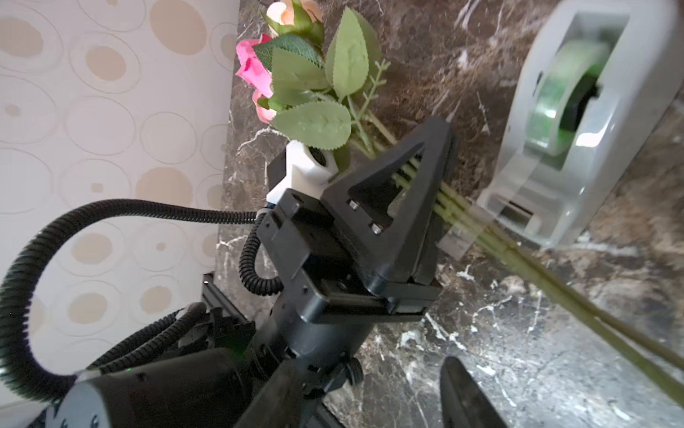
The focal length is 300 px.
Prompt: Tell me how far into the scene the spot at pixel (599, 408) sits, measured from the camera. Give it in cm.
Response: 15.6 cm

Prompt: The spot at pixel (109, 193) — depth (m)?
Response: 0.650 m

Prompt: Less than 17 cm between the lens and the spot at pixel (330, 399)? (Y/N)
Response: N

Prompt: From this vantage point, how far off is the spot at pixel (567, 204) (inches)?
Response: 5.8 in

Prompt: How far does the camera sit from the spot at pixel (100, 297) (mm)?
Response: 665 mm

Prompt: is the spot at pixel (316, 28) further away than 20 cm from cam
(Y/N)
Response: Y

